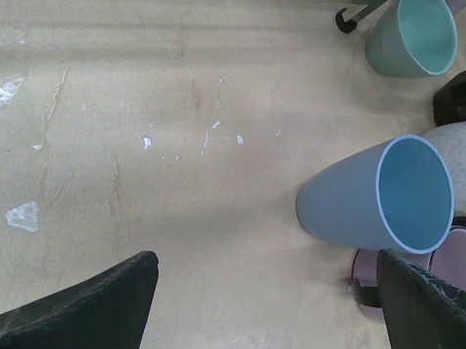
Vertical direction in the photo, the blue cup seen at [367, 208] to the green mug seen at [412, 28]: up.
For it to be horizontally centred in the picture, the blue cup seen at [367, 208] would have to travel to the left.
Against the green mug seen at [412, 28], in depth from the camera, the blue cup seen at [367, 208] is closer.
